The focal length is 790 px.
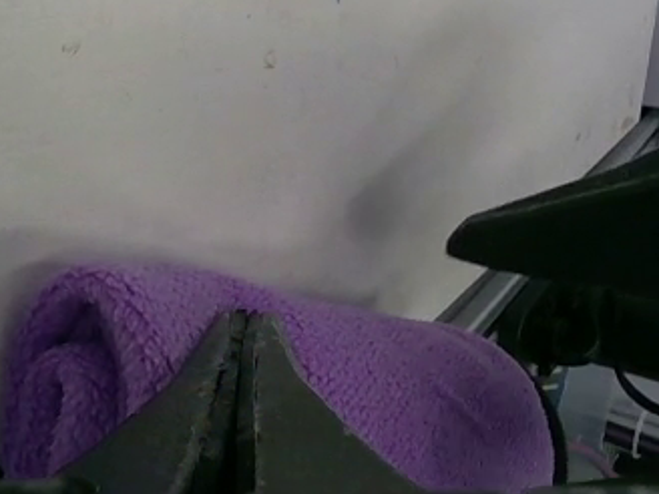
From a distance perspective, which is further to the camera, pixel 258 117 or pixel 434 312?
pixel 434 312

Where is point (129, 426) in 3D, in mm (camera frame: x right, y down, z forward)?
(-24, 21, 93)

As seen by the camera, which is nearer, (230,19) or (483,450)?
(230,19)

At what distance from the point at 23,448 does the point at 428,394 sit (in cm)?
8.6

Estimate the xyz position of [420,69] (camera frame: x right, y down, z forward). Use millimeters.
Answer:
(29, -56, 244)

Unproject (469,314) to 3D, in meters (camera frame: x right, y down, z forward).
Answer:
(0.059, 0.028, 0.338)

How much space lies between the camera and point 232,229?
0.576 ft

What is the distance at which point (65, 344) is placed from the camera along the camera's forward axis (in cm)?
12.6

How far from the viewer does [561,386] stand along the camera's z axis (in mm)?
574

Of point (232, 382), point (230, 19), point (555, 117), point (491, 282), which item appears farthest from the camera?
point (555, 117)

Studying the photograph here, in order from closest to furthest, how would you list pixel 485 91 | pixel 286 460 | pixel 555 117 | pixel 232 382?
1. pixel 286 460
2. pixel 232 382
3. pixel 485 91
4. pixel 555 117

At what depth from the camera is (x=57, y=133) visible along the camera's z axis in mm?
126

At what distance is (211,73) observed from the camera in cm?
15.7

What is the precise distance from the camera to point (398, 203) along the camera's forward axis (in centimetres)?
25.2

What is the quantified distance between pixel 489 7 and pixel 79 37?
0.195m

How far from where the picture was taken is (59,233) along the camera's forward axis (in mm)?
132

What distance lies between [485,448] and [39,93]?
0.126m

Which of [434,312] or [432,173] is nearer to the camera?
[432,173]

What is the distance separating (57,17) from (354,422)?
9.0cm

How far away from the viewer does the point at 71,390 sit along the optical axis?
0.395 ft

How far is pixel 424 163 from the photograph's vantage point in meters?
0.263

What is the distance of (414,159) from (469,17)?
57 millimetres

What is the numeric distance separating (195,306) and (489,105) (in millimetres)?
206
